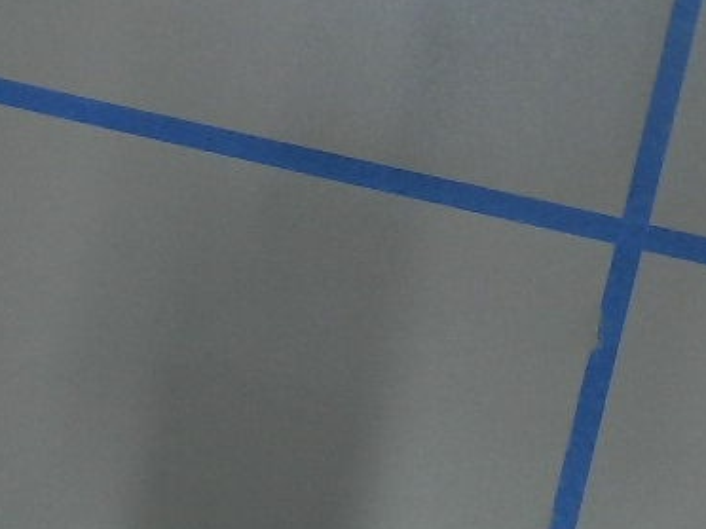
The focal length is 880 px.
Along the viewing direction, how far away is the spot at <443, 175> (inches)? Answer: It's about 13.2 inches away.
What distance is the spot at <359, 323> from the camera at (inches)? Answer: Depth: 13.3 inches.
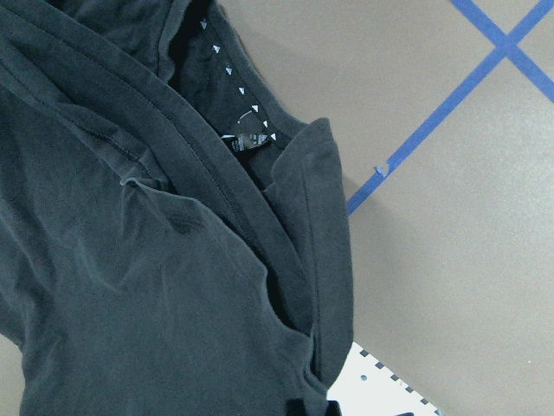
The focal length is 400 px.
Along the viewing direction, how far away is the spot at <448, 18> (inches)? Answer: It's about 11.5 inches away.
What distance is the spot at <460, 130> from the camera at (inches)? Answer: Depth: 12.4 inches.
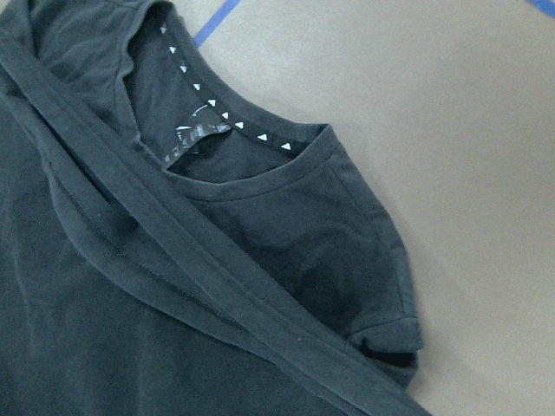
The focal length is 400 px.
Along the viewing direction, how far away is the spot at <305, 276> (inches)? Answer: It's about 11.2 inches away.
What distance is the spot at <205, 107> from the camera at (inches)? Answer: Depth: 12.3 inches.
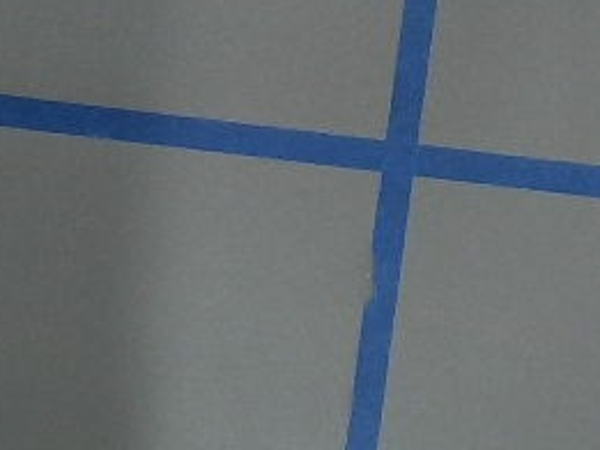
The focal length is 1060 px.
Along the viewing direction, how far away is the spot at <93, 430> (inches)? Answer: It's about 13.5 inches away.
What distance is the spot at <31, 207> from the camera at (inches)? Answer: Depth: 13.0 inches.
